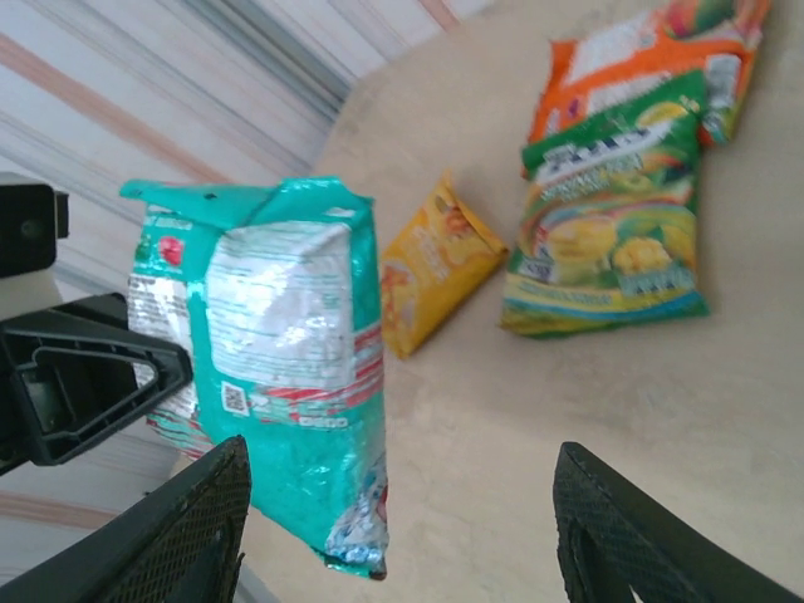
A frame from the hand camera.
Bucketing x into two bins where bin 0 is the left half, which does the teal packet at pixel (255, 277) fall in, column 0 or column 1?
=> column 0
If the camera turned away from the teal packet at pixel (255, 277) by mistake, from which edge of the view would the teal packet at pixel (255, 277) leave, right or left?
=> left
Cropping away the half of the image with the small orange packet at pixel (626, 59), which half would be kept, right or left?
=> left
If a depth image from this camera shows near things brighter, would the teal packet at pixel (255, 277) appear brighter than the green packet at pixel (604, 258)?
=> yes
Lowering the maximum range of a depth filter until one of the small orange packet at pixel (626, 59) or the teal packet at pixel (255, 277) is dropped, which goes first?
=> the small orange packet
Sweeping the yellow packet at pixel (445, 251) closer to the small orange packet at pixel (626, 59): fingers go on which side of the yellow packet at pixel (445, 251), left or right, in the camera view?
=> left
